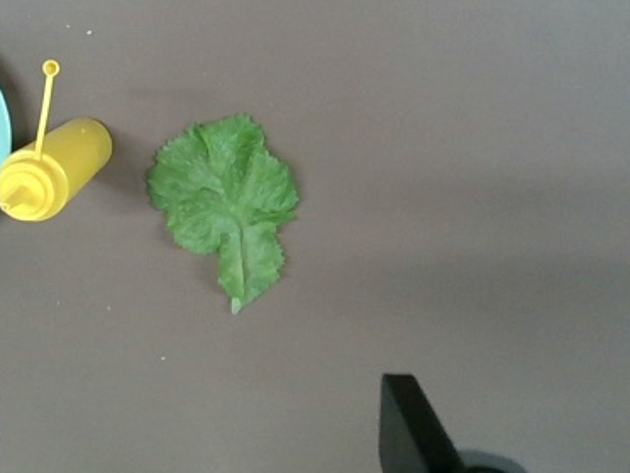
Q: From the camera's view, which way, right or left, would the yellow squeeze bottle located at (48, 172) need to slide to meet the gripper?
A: right
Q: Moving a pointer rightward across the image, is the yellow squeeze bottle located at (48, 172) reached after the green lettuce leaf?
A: no
